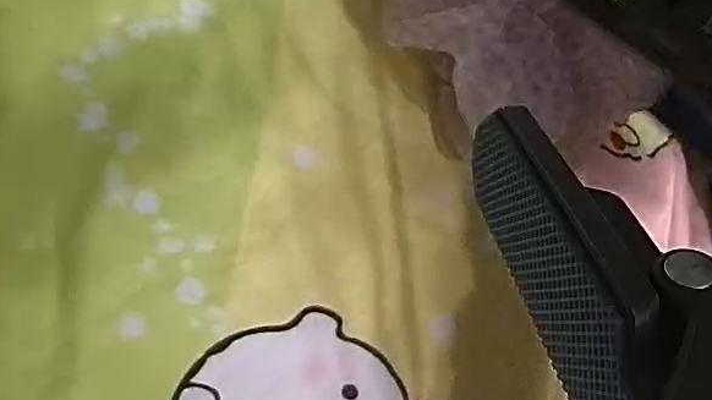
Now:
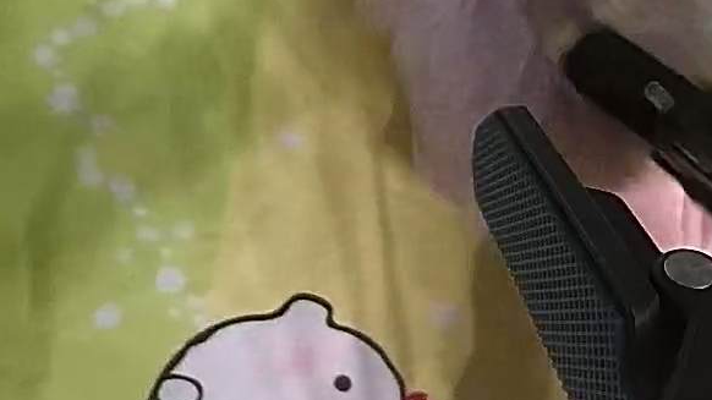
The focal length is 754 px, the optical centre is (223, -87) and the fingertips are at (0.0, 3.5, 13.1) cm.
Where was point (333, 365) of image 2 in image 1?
[342, 374]
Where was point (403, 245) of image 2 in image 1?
[407, 258]
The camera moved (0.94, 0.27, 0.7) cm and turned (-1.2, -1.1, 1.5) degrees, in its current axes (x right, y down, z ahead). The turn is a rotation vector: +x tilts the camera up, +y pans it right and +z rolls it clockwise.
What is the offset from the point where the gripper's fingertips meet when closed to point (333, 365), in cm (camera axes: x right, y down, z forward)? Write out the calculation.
Match in image 1: (342, 374)
Lens distortion: too large to triangulate
Depth by eye ≈ 15.2 cm
Right of the camera ≈ 2.6 cm
Down from the camera ≈ 10.5 cm
Offset = (right, down, depth) − fingertips = (2.6, 10.5, 15.2) − (0.0, 3.5, 13.1) = (2.6, 7.0, 2.1) cm
If I closed now, would that point be between the fingertips? no
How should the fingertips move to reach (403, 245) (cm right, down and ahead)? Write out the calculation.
Match in image 1: (407, 258)
Lens distortion: too large to triangulate
Depth by eye ≈ 17.5 cm
Right of the camera ≈ 4.6 cm
Down from the camera ≈ 8.5 cm
Offset = (right, down, depth) − fingertips = (4.6, 8.5, 17.5) − (0.0, 3.5, 13.1) = (4.6, 5.0, 4.4) cm
If I closed now, would that point be between the fingertips? no
